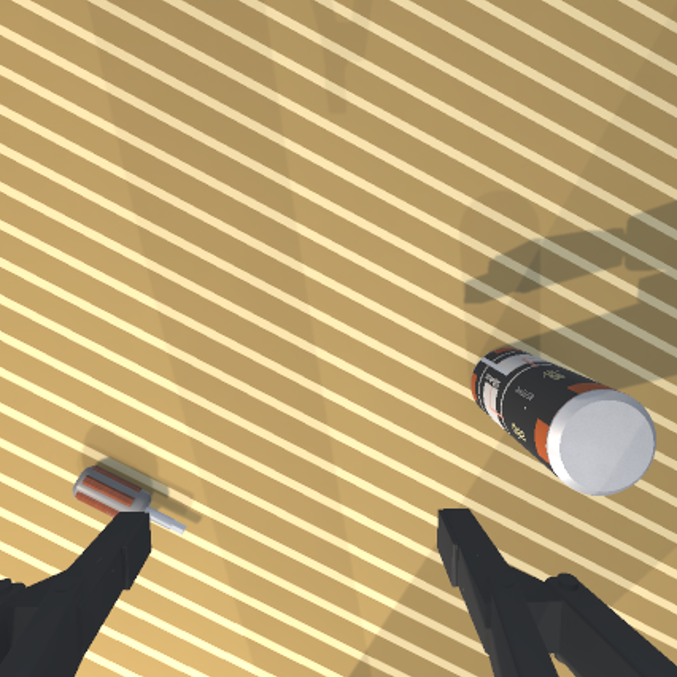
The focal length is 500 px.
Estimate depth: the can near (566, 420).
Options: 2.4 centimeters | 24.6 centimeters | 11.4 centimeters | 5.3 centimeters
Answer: 24.6 centimeters
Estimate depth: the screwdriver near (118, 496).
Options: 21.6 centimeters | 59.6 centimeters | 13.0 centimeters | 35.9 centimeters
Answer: 35.9 centimeters
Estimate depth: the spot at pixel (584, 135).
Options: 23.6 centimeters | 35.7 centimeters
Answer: 35.7 centimeters
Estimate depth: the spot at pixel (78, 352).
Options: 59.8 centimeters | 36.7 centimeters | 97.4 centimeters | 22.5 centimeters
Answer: 36.7 centimeters
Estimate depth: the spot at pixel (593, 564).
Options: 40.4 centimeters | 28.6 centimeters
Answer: 40.4 centimeters
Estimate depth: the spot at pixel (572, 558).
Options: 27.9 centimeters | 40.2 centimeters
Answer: 40.2 centimeters
